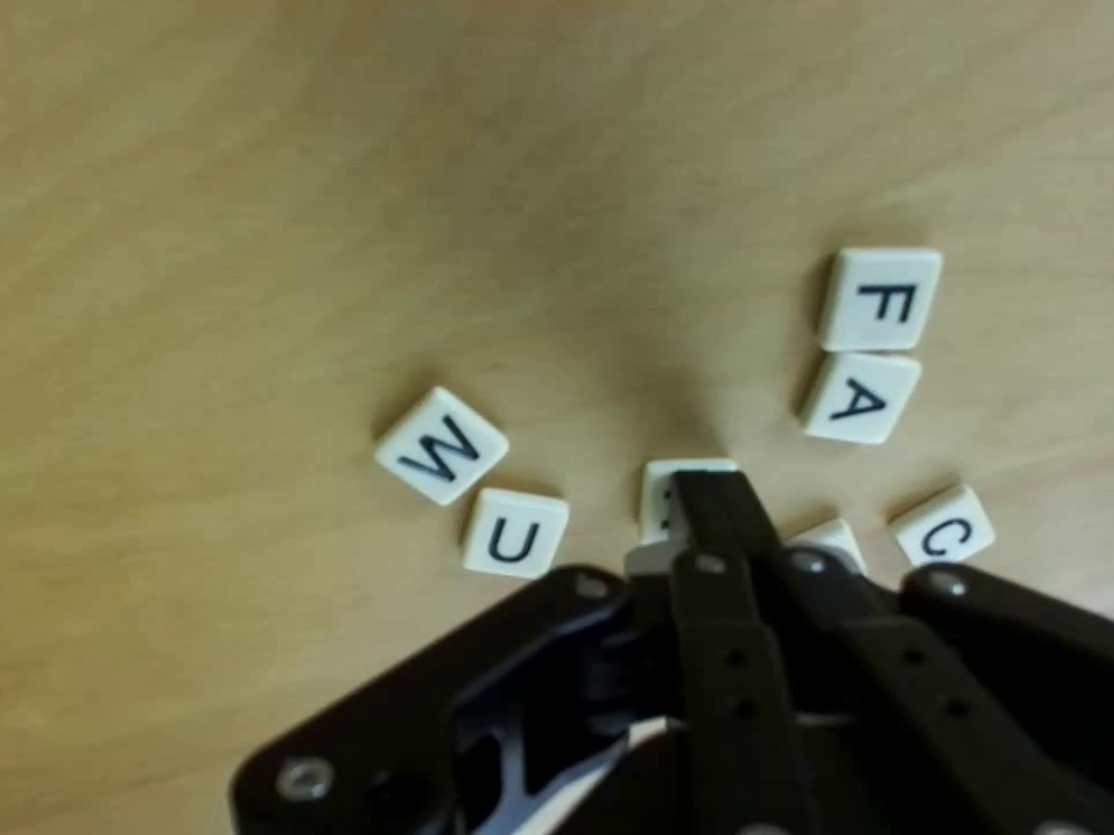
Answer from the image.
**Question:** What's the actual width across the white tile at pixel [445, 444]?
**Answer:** about 1.9 centimetres

